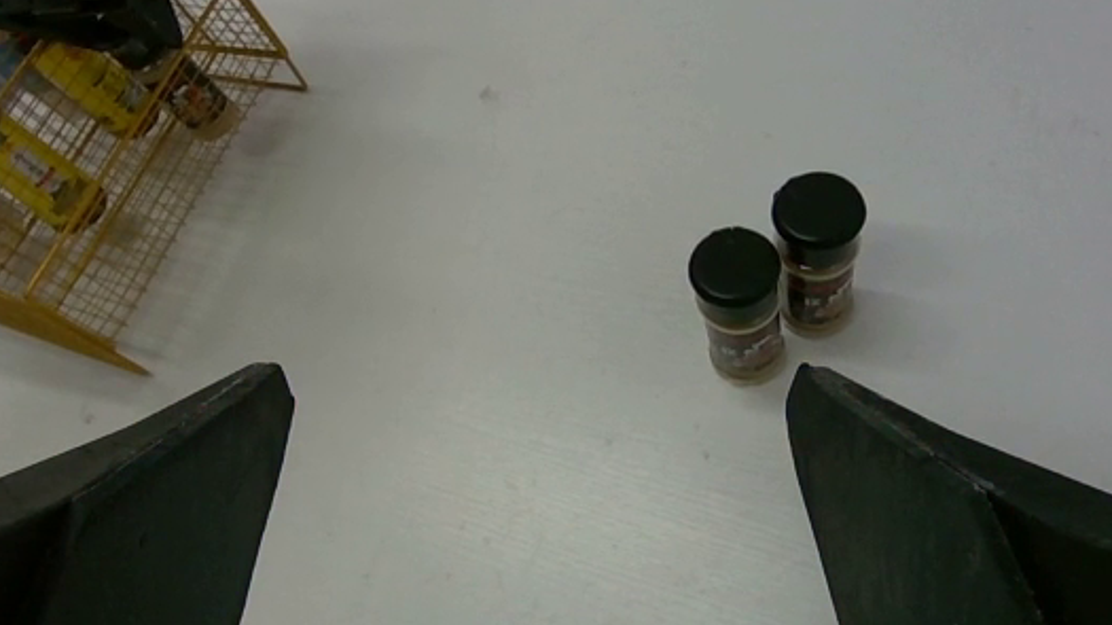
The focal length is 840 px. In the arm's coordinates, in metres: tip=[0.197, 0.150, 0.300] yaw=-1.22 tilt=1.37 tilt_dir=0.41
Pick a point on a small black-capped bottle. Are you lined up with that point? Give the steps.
Small black-capped bottle: at (736, 263)
Going straight down, the gripper lands at: (711, 599)
Gap right in the image ≈ 0.033 m
Gap up in the image ≈ 0.127 m
Image right, in the arm's axes = (cos(yaw), sin(yaw)) = (cos(-1.22), sin(-1.22)) = (0.344, -0.939)
Image up, in the arm's axes = (-sin(yaw), cos(yaw)) = (0.939, 0.344)
Move = gap right × image right + gap up × image up = 0.033 × (0.344, -0.939) + 0.127 × (0.939, 0.344) = (0.131, 0.013) m
Goal = tip + move = (0.197, 0.150) + (0.131, 0.013) = (0.328, 0.163) m
Length of the move = √(0.131² + 0.013²) = 0.132 m
Lined up (within 0.02 m)? 0.132 ≥ 0.02, so no
